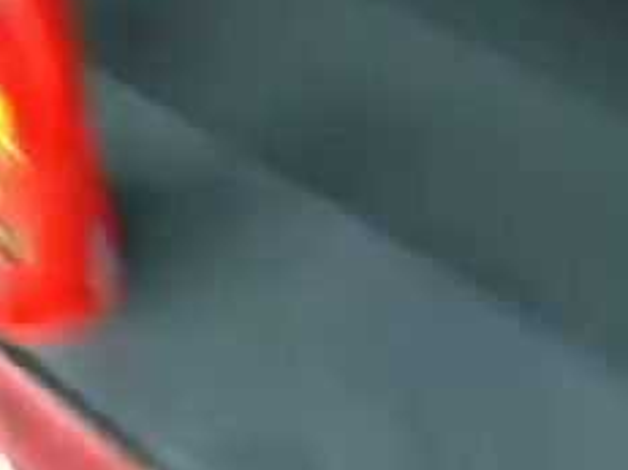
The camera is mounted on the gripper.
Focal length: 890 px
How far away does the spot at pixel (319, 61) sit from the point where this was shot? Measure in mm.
496 mm
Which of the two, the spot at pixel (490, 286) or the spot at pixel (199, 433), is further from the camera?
the spot at pixel (490, 286)
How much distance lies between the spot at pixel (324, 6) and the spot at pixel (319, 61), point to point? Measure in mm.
48 mm
